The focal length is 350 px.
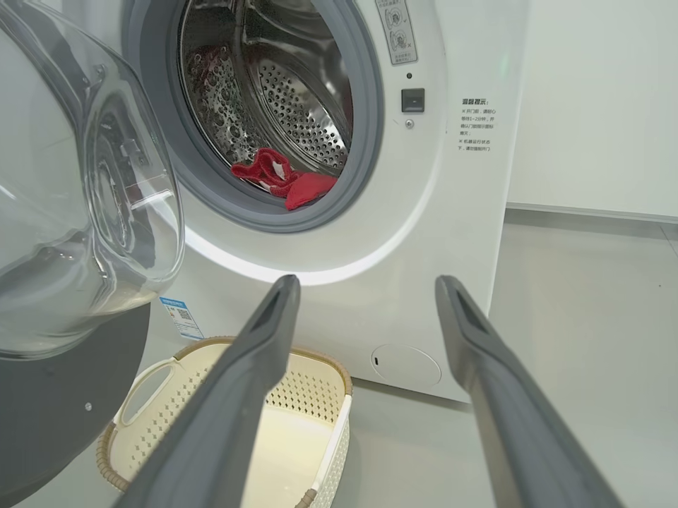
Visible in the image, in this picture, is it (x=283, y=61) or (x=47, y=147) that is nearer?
(x=47, y=147)

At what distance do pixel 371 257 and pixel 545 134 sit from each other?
648 mm

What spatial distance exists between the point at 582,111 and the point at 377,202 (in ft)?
2.16

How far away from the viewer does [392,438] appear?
50.9 centimetres

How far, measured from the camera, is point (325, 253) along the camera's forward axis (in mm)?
463

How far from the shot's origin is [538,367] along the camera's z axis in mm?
578

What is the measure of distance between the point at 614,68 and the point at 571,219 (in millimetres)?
411

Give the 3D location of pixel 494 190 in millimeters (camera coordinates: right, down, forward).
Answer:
(146, -59, 318)

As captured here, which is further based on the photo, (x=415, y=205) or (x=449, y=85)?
(x=415, y=205)

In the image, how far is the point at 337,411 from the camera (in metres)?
0.49

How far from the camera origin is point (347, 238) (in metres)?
0.44

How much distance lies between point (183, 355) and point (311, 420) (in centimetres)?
21.2

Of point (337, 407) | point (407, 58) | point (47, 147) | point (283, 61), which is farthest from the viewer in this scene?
point (283, 61)

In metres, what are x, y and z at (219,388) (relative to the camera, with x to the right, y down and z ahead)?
(-0.022, 0.025, 0.065)

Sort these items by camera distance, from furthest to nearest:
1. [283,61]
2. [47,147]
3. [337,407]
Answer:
1. [283,61]
2. [337,407]
3. [47,147]

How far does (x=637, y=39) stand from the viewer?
2.059 ft

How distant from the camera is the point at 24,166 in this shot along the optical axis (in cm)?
21.0

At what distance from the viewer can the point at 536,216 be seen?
981 mm

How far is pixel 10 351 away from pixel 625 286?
3.153 ft

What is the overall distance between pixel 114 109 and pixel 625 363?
0.79m

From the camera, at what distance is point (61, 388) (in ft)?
0.85

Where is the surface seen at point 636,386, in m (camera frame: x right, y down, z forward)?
(0.480, 0.214, 0.527)

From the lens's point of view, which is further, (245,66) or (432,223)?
(245,66)
